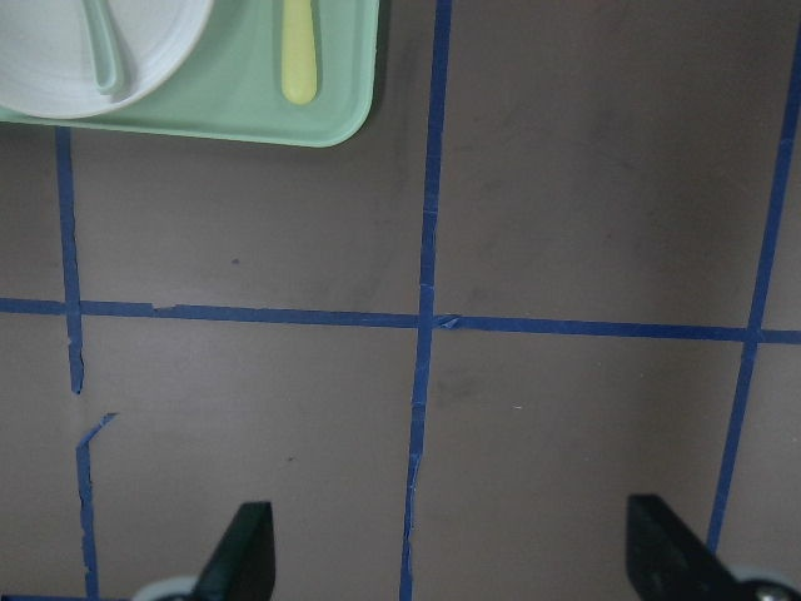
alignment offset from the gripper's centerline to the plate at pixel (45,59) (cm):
23.3 left, 18.6 up
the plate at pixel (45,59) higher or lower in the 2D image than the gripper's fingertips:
higher
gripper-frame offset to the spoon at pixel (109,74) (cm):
19.3 left, 17.6 up, 21.0 forward
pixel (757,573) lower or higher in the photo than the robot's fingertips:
lower
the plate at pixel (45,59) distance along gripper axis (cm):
21.2
